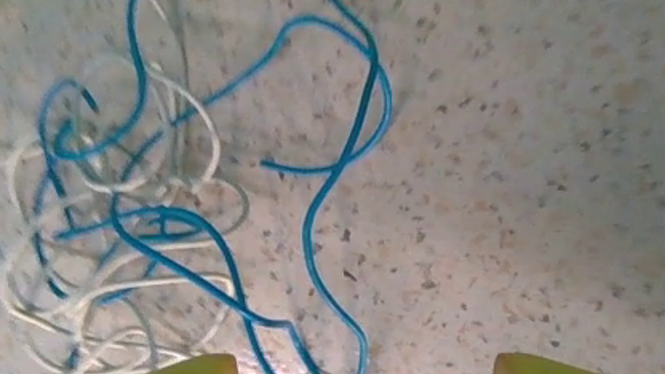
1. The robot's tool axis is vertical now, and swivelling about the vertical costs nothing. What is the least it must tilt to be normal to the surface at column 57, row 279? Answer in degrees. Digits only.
2
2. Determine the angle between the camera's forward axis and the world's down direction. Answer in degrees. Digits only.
26
